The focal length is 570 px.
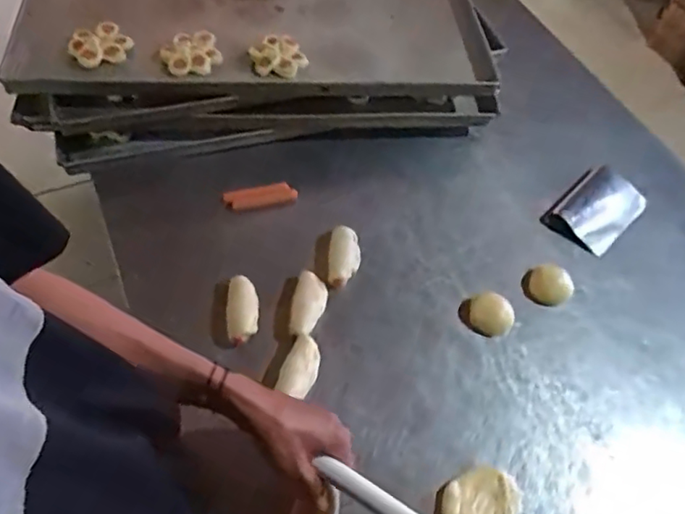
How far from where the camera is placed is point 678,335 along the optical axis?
80.4 cm

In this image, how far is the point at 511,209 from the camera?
901mm

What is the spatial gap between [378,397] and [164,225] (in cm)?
41.2

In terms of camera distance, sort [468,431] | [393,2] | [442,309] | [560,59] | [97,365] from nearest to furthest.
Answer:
[97,365] < [468,431] < [442,309] < [393,2] < [560,59]

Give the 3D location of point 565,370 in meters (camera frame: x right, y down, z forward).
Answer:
(0.291, 0.148, 0.744)

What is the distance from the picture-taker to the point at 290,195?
0.82 metres

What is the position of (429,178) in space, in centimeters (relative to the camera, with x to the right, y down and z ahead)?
(13.8, -12.5, 91.2)

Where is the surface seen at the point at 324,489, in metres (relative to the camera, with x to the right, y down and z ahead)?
(-0.017, 0.228, 0.559)

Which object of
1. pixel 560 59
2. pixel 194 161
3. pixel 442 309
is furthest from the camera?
pixel 560 59

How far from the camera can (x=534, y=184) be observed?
92.8cm

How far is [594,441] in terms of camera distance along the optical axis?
0.70 m

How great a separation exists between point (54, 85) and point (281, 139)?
326 millimetres

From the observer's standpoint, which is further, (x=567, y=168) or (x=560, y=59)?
(x=560, y=59)

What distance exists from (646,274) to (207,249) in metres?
0.66

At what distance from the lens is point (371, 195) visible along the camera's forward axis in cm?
87.4

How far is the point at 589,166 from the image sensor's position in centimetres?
93.5

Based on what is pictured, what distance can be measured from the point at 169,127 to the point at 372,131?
31.0cm

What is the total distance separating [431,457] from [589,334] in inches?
11.70

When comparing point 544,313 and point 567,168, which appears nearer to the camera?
point 544,313

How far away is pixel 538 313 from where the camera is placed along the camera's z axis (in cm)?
79.0

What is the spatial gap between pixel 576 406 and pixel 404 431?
0.23 metres

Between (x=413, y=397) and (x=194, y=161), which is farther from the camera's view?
(x=194, y=161)

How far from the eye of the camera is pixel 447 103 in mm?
903
